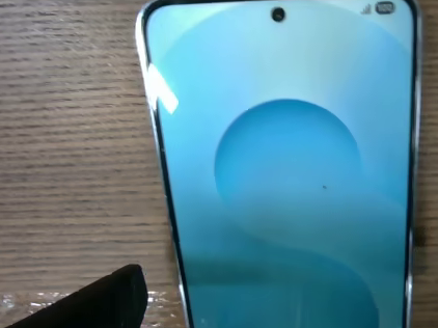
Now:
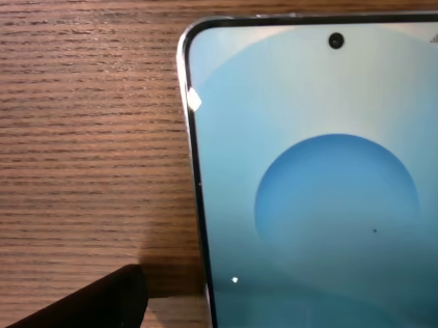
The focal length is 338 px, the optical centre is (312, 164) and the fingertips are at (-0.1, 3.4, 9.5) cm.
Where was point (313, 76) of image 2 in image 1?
[260, 47]
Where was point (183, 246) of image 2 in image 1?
[153, 213]
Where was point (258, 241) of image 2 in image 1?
[220, 202]
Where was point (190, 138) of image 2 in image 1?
[152, 110]
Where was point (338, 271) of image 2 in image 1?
[293, 226]
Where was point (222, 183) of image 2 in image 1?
[184, 149]
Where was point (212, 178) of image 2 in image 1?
[174, 144]
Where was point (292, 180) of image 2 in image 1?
[246, 143]
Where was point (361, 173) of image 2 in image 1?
[308, 135]
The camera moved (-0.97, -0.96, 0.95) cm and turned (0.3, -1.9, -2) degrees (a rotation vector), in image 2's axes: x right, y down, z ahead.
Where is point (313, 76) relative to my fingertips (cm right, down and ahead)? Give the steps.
Match in image 1: (260, 47)
Lens distortion: small
Corrected for the turn = (260, 47) rotated by (-0.3, 1.9, 2) degrees = (276, 48)
Disparity in x = 276 - 313 = -37 px
Pixels from centre = 276 - 312 = -36 px
Depth = (focal length · move right - pixels from centre · move ahead) / disparity = (338 · (-0.97) - (-36) · 0.95) / (-37) = (-327.86 - (-34.2)) / (-37) = -293.66 / (-37) = 7.9 cm
Right of the camera = (x - centre x) · depth / focal length = (313 - 312) · 7.9 / 338 = 0.0 cm
Down from the camera = (y - centre y) · depth / focal length = (76 - 164) · 7.9 / 338 = -2.1 cm
Offset = (right, down, depth) - fingertips = (0.0, -2.1, 7.9) - (-0.1, 3.4, 9.5) = (0.1, -5.5, -1.6) cm
Is that point where the fingertips would close? no
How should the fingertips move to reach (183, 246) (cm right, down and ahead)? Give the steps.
Match in image 1: (153, 213)
Lens distortion: small
Corrected for the turn = (153, 213) rotated by (-0.3, 1.9, 2) degrees = (165, 209)
Disparity in y = 209 - 246 = -37 px
Pixels from centre = 209 - 164 = 45 px
Depth = (focal length · move down - pixels from centre · move ahead) / disparity = (338 · (-0.96) - 45 · 0.95) / (-37) = (-324.48 - 42.75) / (-37) = -367.23 / (-37) = 9.9 cm
Right of the camera = (x - centre x) · depth / focal length = (183 - 312) · 9.9 / 338 = -3.8 cm
Down from the camera = (y - centre y) · depth / focal length = (246 - 164) · 9.9 / 338 = 2.4 cm
Offset = (right, down, depth) - fingertips = (-3.8, 2.4, 9.9) - (-0.1, 3.4, 9.5) = (-3.7, -1.0, 0.4) cm
Is that point where the fingertips would close? maybe
